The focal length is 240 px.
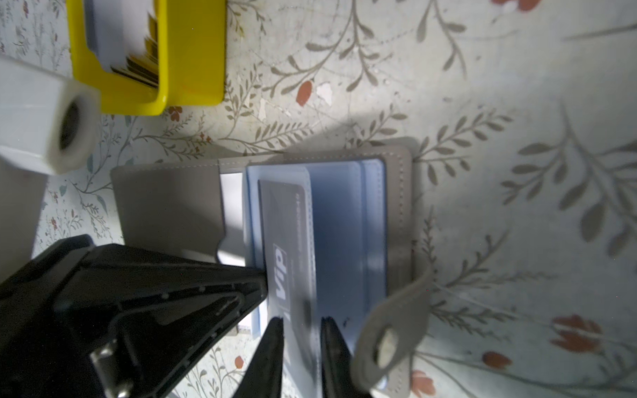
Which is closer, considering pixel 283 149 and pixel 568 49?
pixel 568 49

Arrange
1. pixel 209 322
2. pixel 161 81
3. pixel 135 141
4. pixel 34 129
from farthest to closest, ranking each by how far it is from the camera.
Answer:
pixel 135 141, pixel 209 322, pixel 161 81, pixel 34 129

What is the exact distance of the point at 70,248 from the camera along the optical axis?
0.12 meters

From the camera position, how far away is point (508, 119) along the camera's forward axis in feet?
0.26

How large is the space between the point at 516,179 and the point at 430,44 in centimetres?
5.2

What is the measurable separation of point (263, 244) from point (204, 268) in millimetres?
30

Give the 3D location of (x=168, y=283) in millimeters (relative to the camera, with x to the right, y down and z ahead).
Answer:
(-64, 34, 96)

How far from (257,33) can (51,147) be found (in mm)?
96

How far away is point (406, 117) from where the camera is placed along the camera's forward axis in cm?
9.3

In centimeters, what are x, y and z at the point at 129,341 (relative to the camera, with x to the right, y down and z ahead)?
(-7.8, 5.5, 9.2)

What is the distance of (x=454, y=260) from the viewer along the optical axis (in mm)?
93

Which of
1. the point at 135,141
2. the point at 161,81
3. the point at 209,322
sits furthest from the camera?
the point at 135,141

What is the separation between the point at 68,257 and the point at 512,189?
0.19 m

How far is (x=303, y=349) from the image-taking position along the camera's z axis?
3.80 inches

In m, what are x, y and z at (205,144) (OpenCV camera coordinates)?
(-0.072, -0.032, 0.145)

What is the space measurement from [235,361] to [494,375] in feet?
0.49

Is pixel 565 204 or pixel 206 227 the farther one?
pixel 206 227

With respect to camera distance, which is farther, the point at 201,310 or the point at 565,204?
the point at 201,310

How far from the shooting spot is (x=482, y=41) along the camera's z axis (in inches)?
3.16

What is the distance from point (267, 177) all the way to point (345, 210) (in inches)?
1.54

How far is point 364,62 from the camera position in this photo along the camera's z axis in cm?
9.7

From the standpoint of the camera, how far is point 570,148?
0.07 meters

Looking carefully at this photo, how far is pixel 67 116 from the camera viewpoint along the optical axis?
3.03 inches
